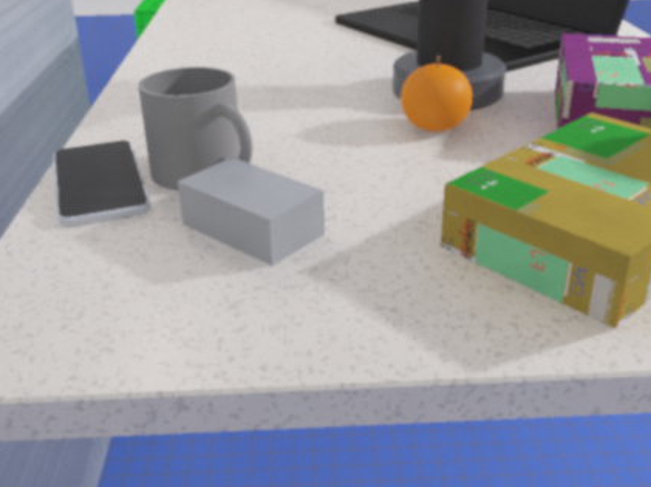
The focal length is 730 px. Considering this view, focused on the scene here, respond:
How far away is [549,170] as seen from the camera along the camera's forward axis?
1.627 ft

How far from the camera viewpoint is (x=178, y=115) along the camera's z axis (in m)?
0.556

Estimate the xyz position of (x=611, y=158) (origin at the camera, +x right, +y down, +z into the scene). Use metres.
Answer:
(0.200, -0.060, 0.512)

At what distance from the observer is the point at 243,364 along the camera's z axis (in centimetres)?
40.5

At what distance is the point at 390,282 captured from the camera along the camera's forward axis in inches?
18.56

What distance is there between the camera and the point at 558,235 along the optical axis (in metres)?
0.430

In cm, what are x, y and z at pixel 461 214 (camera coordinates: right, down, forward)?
(8.9, -2.0, 48.2)

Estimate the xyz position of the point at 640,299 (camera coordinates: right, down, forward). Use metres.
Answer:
(0.186, 0.033, 0.437)

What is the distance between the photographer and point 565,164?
50.4 cm

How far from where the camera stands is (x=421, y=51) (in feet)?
2.446

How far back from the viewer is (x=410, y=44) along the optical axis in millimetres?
929

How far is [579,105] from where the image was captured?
625 millimetres

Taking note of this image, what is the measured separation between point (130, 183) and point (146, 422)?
246mm

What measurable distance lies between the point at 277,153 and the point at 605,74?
0.294 m
